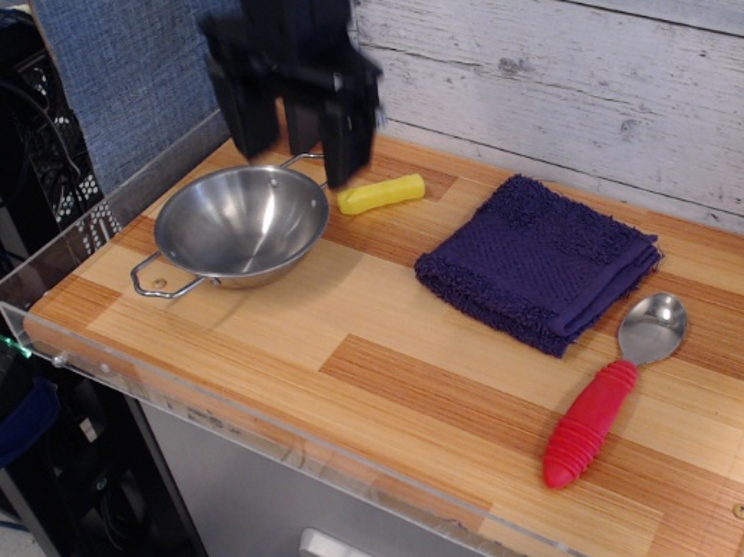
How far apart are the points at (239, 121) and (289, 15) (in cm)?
7.5
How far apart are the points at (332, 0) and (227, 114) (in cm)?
8.1
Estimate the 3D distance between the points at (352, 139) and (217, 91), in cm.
7.6
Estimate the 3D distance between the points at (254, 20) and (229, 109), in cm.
5.7
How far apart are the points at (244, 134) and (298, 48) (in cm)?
6.9
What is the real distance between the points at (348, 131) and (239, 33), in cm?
7.2
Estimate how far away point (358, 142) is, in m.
0.43
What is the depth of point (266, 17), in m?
0.39
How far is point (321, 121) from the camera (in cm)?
40.5
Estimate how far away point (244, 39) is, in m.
0.41
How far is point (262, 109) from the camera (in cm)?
44.9
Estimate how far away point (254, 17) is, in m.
0.39
